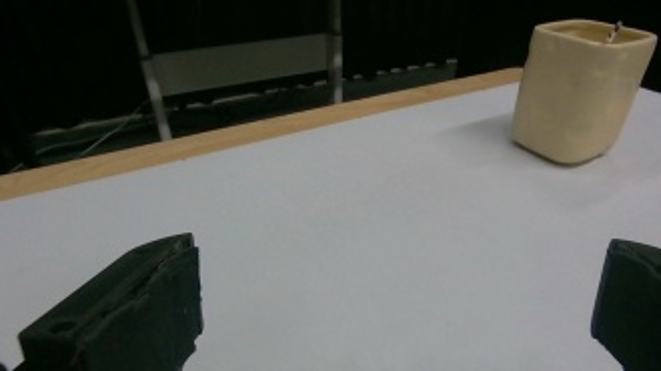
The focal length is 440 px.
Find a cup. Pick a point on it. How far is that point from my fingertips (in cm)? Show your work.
Where the fingertips would meet: at (393, 269), depth ≈ 11.4 cm
Cup: at (587, 55), depth ≈ 35.3 cm
Ahead = object depth - fingertip depth = 35.3 - 11.4 = 23.9 cm
Right of the fingertips ≈ 17.9 cm
Down from the fingertips ≈ -16.0 cm
Distance = √(ahead² + right² + down²) = √(23.9² + 17.9² + (-16.0)²) = 33.9 cm
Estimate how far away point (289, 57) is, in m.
1.791
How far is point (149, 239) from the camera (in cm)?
31.2
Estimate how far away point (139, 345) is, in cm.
6.6
